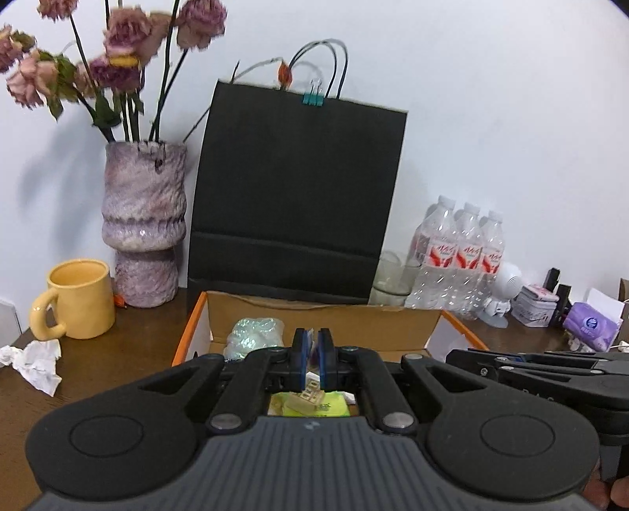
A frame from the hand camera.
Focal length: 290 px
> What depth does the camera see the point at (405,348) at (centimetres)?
I'd estimate 40.8 cm.
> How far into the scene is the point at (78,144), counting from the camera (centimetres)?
Roughly 38.7 cm.
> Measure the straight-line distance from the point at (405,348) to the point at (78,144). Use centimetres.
~67.9 cm
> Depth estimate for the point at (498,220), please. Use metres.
Depth: 0.489 m.
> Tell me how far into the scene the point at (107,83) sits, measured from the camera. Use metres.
Approximately 0.212 m.
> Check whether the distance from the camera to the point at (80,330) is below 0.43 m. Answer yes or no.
Yes
